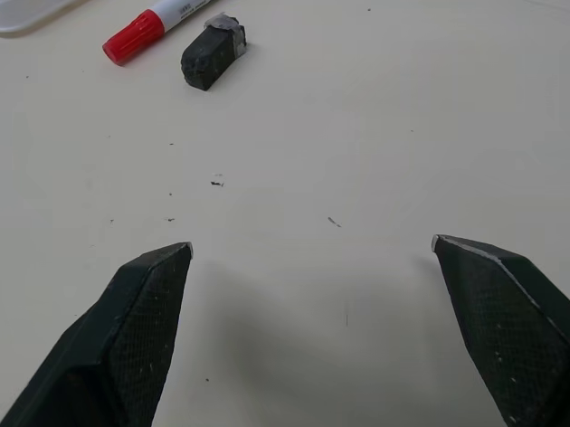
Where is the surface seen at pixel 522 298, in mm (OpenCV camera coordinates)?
(44, 16, 67)

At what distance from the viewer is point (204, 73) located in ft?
0.554

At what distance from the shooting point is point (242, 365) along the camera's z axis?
0.106 metres

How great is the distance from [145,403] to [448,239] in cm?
8.3

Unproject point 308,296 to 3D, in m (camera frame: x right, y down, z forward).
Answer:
(0.008, 0.027, 0.118)

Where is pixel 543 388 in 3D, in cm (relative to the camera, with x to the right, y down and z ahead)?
(4.5, 3.0, 6.2)

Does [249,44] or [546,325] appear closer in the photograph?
[546,325]

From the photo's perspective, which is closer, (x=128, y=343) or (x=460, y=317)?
(x=128, y=343)

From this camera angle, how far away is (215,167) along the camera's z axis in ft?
0.499

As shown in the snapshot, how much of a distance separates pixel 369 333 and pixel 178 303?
0.057 m

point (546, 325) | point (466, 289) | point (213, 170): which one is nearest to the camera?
point (546, 325)

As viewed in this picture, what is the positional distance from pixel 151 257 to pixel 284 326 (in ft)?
0.165

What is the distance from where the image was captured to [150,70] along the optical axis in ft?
0.603

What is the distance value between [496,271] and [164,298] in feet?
0.235

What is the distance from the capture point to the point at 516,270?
7.1cm

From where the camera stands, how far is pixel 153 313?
73 millimetres

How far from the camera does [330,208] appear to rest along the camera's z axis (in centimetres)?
13.5

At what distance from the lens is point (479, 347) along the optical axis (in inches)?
3.17

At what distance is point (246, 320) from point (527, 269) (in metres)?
0.077

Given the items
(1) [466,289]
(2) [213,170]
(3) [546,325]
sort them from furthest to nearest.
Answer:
(2) [213,170], (1) [466,289], (3) [546,325]

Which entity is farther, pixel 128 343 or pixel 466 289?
pixel 466 289

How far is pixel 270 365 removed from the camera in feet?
0.350
